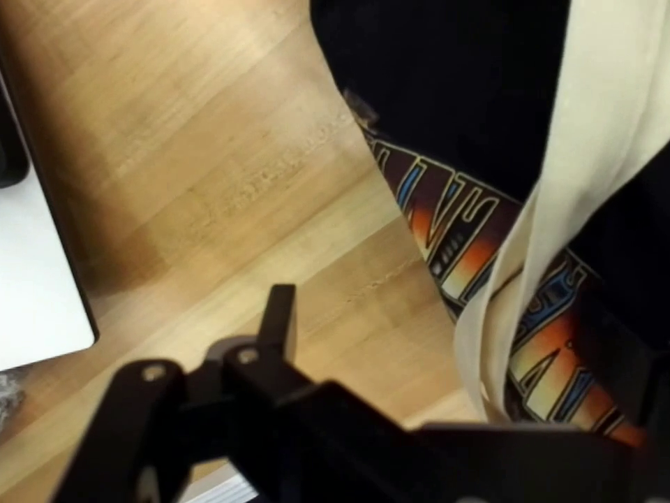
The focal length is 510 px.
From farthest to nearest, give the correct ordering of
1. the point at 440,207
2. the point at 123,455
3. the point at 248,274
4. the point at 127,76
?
the point at 248,274
the point at 127,76
the point at 440,207
the point at 123,455

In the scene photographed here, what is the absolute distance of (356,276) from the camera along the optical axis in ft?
0.936

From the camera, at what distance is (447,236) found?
20.1 centimetres

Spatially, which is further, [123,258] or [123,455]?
[123,258]

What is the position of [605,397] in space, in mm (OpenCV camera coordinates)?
(86, 46, 161)

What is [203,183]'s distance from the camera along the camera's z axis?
0.275m

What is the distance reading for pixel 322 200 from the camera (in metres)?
0.273

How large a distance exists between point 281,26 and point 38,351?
0.664ft

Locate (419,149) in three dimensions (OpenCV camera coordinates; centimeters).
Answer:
(3.4, -4.1, 20.5)

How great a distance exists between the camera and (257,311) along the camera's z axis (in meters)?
0.297

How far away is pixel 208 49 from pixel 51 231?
117 mm

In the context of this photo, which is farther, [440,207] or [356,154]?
[356,154]

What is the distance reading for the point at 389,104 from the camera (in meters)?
0.209

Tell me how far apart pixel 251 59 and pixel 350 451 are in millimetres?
218

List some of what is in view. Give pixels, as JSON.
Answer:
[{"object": "flat cream fabric strap", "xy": [604, 140]}]

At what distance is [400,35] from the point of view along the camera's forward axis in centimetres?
20.3

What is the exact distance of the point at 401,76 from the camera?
205 mm

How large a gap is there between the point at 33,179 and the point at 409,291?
0.198 meters
